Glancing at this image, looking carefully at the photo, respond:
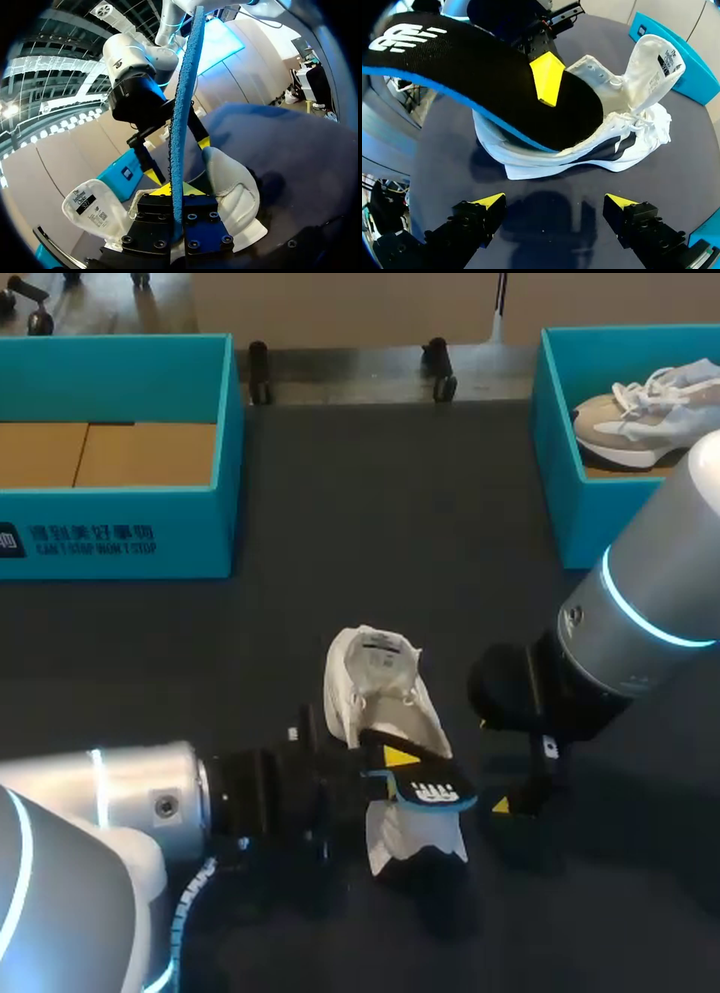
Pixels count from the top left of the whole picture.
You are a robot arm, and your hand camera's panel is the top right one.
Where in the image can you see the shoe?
(631, 126)

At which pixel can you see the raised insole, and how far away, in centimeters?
(469, 61), 6.2 centimeters

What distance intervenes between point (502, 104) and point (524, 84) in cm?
2.6

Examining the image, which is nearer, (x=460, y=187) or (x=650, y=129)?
(x=650, y=129)

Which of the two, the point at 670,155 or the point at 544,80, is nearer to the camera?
the point at 544,80

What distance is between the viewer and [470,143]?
0.213m

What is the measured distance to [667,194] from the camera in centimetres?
14.7

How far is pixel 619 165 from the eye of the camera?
163mm

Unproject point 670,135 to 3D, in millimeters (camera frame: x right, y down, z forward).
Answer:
(276, -7, 194)

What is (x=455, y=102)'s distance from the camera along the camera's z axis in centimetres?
25.7

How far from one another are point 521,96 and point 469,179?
171 mm

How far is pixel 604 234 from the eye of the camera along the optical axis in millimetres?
140

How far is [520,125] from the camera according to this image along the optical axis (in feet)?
0.271

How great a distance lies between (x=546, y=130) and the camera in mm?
96

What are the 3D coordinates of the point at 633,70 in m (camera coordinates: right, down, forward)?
(0.093, -0.069, 0.107)

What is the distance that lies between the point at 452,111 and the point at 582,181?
0.940ft

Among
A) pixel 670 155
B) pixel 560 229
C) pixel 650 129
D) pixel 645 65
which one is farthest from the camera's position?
pixel 670 155

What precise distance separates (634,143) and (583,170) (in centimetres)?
8.1

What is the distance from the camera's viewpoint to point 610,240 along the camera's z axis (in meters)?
0.134
